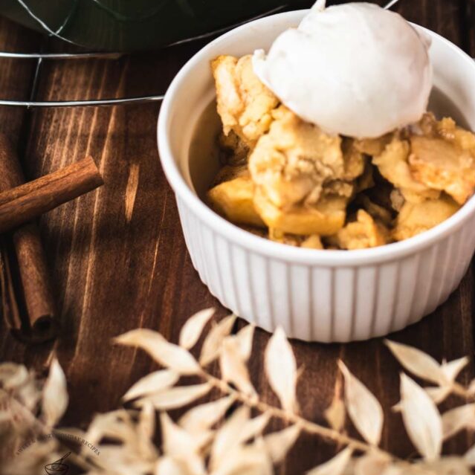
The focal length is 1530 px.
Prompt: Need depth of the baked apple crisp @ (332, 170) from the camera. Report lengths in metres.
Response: 0.407 m

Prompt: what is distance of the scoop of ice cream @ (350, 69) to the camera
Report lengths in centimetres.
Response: 39.9 cm

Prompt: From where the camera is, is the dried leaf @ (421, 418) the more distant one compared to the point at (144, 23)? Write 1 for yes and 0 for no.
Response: 0

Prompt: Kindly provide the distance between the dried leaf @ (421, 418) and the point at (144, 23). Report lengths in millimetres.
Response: 160 mm

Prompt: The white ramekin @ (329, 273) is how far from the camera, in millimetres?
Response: 399 mm

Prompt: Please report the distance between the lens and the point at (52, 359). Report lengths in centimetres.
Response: 42.6 cm

